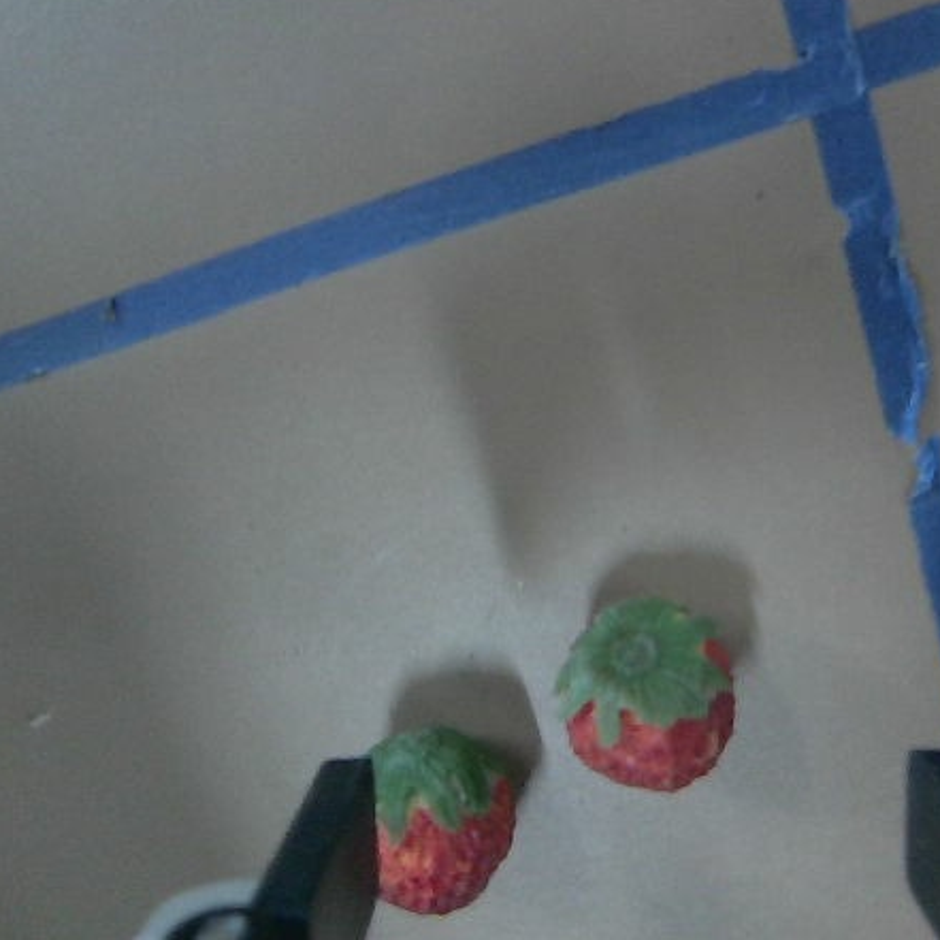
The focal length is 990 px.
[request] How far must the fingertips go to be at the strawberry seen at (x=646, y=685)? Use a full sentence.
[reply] Measured from the fingertips, the strawberry seen at (x=646, y=685) is 17 mm away.
